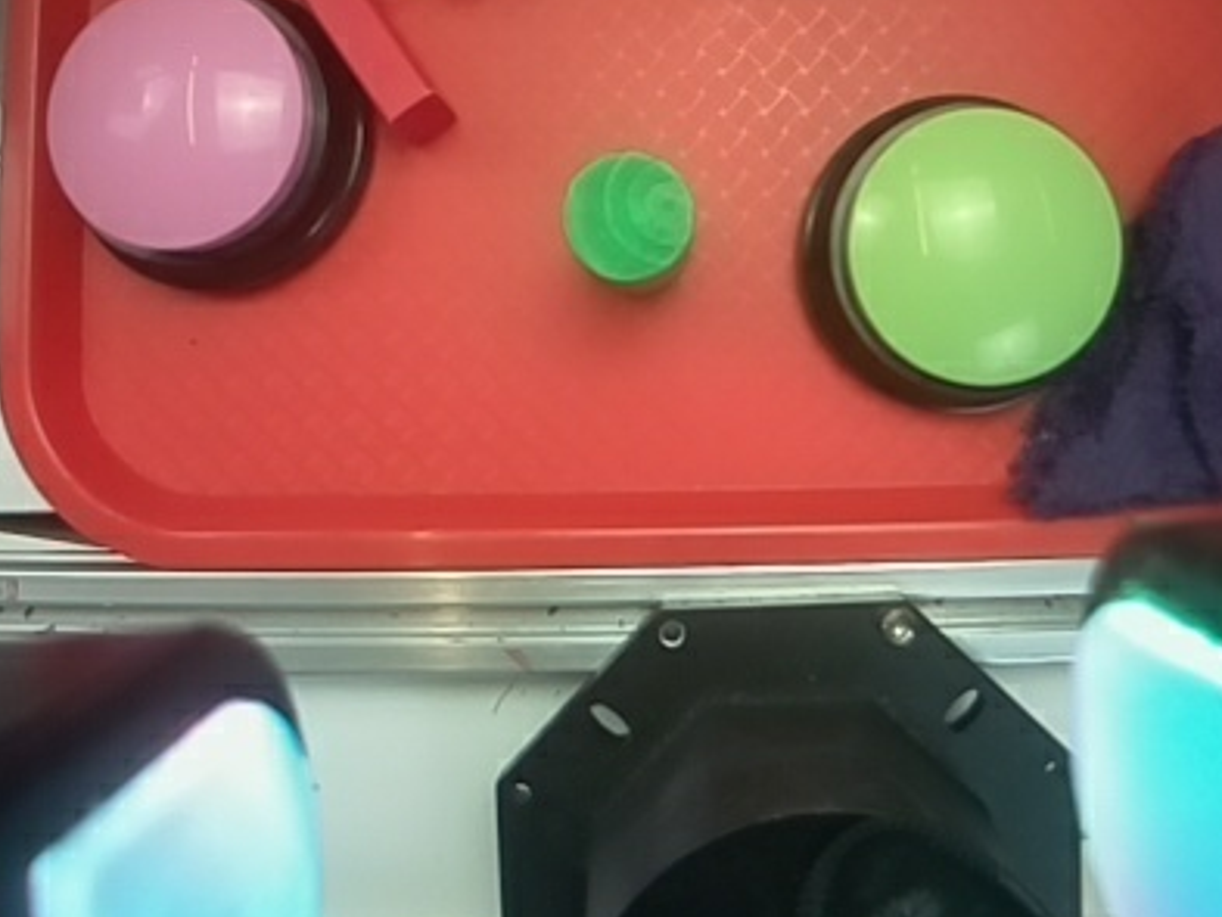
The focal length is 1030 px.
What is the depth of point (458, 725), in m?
0.295
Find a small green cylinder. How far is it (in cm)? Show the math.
Position in the image: (629, 222)
Edges: (629, 153), (629, 287)
Size in the image = 287 - 153 = 134 px
Real size ~ 3.1 cm
Depth = focal length * real size / size in the image = 1030 * 3.1 / 134 = 23.8 cm
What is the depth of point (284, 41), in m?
0.267
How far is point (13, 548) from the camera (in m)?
0.301
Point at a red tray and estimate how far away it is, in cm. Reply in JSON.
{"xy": [688, 449], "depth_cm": 29.1}
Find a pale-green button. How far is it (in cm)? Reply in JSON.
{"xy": [981, 250], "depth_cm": 25.6}
